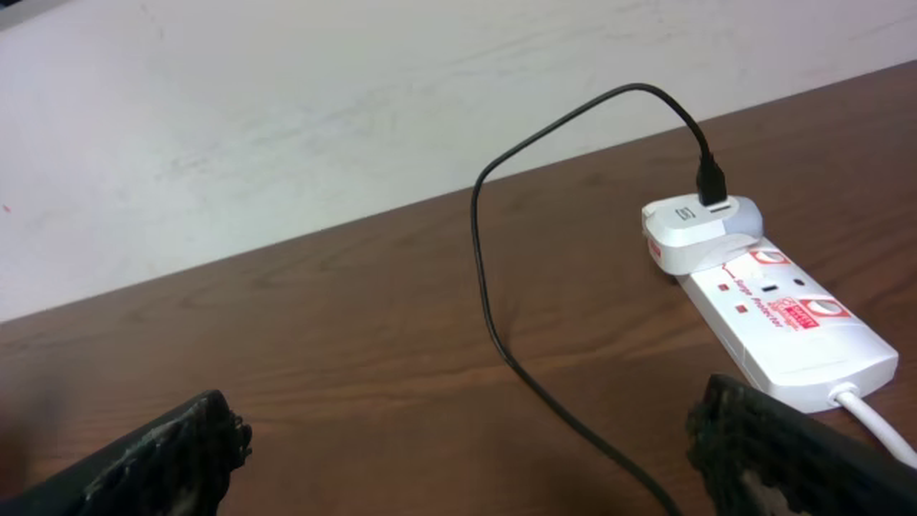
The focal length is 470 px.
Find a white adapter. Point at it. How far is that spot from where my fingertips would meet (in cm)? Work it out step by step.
Where the fingertips would meet: pixel (453, 426), depth ~ 9.5 cm
White adapter: pixel (698, 235), depth ~ 30.1 cm
Ahead = object depth - fingertip depth = 30.1 - 9.5 = 20.6 cm
Right of the fingertips ~ 15.9 cm
Down from the fingertips ~ -4.7 cm
Total distance = sqrt(ahead**2 + right**2 + down**2) = sqrt(20.6**2 + 15.9**2 + (-4.7)**2) = 26.4 cm
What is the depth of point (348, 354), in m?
0.400
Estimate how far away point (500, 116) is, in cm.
55.3
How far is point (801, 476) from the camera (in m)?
0.066
